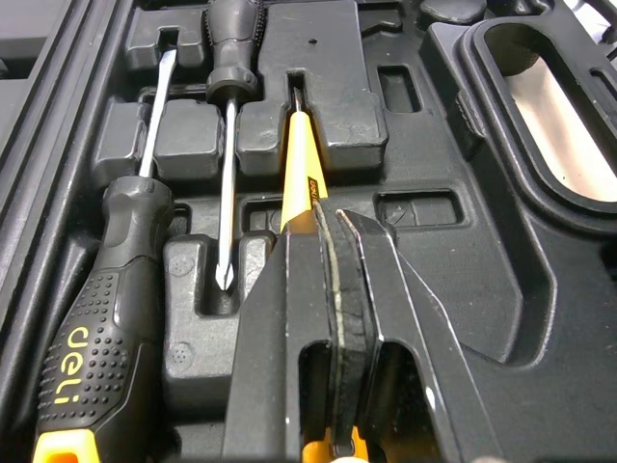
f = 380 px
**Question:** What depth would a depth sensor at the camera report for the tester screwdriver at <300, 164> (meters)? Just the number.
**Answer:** 0.11

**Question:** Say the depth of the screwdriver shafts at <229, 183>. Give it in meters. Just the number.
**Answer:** 0.12

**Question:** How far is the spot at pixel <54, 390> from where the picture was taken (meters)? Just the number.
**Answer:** 0.08

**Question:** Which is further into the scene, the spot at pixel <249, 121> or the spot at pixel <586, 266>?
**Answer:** spot at pixel <249, 121>

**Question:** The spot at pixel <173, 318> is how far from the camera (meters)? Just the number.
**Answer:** 0.10

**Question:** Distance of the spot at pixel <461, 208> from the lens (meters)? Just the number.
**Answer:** 0.12

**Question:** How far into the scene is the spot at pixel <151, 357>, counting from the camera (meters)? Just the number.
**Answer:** 0.09

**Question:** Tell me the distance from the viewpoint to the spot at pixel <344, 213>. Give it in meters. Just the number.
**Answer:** 0.09

